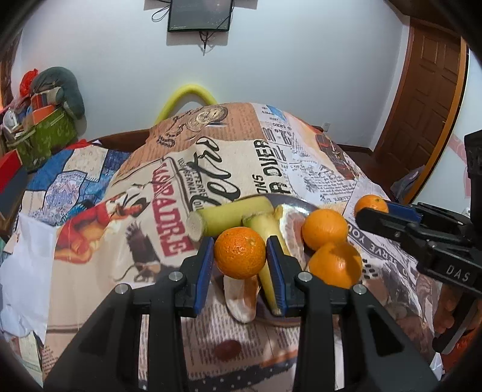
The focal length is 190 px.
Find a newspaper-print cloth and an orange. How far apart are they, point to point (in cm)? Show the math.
Newspaper-print cloth: at (206, 157), depth: about 35.7 cm
Orange: at (240, 249), depth: about 10.8 cm
Offset in the image plane: about 12.7 cm
Depth offset = 35.7 - 10.8 = 24.9 cm
Straight-line distance = sqrt(offset in the image plane^2 + depth offset^2) = sqrt(12.7^2 + 24.9^2) = 28.0 cm
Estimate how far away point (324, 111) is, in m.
1.497
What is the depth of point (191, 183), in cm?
30.1
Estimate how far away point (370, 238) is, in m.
0.253
